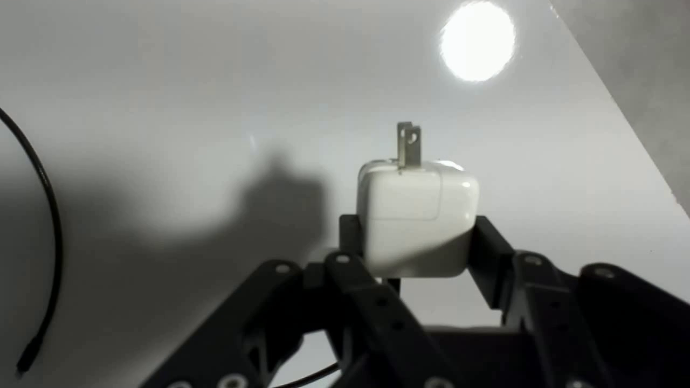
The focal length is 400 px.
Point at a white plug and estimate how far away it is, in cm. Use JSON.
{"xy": [415, 199], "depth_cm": 14.2}
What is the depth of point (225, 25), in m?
0.228
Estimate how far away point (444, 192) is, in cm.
14.3
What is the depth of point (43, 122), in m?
0.222
